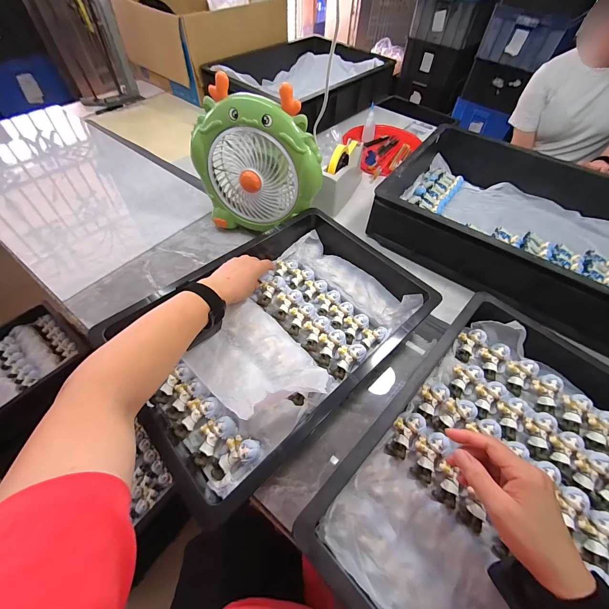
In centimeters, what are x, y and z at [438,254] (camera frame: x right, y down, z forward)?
(27.5, -10.3, 59.3)

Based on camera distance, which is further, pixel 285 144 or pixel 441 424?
pixel 285 144

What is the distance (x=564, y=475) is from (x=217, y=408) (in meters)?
0.46

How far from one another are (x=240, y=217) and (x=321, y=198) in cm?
19.4

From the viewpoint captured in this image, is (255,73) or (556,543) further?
(255,73)

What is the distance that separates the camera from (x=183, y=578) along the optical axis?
1.567 feet

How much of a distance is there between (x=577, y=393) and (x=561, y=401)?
29mm

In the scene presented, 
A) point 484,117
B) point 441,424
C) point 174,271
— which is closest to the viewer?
point 441,424

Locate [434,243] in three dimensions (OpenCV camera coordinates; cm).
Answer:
(26.2, -12.2, 58.1)

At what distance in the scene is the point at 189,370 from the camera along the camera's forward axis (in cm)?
40.8

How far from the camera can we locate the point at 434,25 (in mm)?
1616

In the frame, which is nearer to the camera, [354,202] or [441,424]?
[441,424]

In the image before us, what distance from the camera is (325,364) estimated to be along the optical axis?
0.45 metres

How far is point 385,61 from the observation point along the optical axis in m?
0.98

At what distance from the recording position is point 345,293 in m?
0.55

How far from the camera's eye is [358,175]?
782 mm

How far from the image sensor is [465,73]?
175.0 centimetres

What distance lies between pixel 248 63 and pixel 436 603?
1431 mm

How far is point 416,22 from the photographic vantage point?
1.66 meters

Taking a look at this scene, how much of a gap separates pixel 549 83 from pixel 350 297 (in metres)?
1.00

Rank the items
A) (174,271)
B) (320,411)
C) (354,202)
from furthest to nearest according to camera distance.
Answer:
(354,202)
(174,271)
(320,411)

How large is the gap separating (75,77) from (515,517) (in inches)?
94.02

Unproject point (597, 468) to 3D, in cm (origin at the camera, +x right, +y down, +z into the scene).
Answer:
(36.3, 20.3, 35.8)
